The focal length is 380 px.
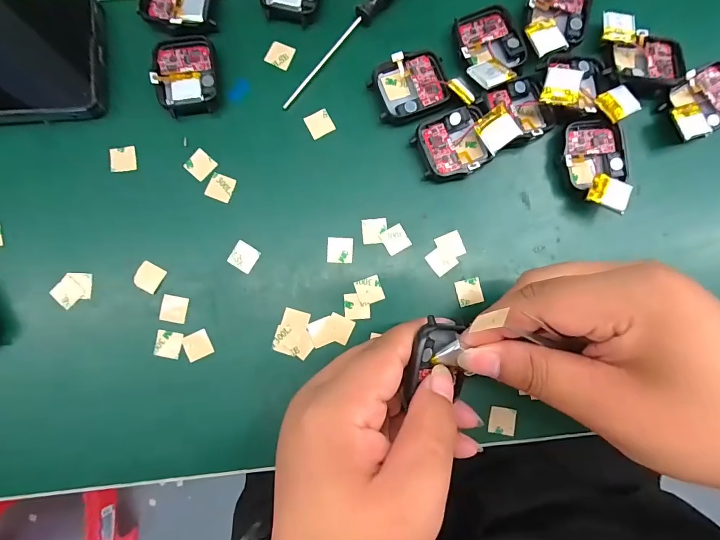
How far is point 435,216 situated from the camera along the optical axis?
0.23 m

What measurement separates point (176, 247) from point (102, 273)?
0.05 metres

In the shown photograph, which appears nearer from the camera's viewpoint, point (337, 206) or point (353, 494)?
point (353, 494)

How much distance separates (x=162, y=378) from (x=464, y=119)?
233mm

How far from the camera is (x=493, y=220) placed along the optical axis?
234 millimetres

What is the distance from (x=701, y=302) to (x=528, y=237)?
9.9 centimetres

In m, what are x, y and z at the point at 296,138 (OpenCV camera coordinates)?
(-0.040, -0.082, 0.238)

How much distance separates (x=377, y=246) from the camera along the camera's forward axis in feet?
0.76

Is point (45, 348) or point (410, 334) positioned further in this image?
point (45, 348)

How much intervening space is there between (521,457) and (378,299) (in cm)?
22.4

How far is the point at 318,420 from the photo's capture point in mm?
158

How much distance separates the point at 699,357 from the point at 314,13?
0.26 meters

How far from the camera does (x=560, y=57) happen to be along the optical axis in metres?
0.23

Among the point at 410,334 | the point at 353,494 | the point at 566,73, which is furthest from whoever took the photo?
the point at 566,73

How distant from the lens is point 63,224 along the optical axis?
23.2cm

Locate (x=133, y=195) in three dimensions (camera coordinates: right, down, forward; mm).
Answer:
(-140, -46, 234)

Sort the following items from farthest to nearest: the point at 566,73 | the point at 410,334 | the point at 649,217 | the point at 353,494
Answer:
the point at 649,217
the point at 566,73
the point at 410,334
the point at 353,494

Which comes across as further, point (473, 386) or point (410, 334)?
point (473, 386)

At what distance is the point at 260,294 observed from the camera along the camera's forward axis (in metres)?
0.23

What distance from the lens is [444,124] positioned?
0.756ft

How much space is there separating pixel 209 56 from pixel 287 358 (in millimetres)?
190

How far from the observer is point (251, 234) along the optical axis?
0.23m

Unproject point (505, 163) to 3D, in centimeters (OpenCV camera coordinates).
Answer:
(9.0, -6.5, 23.4)
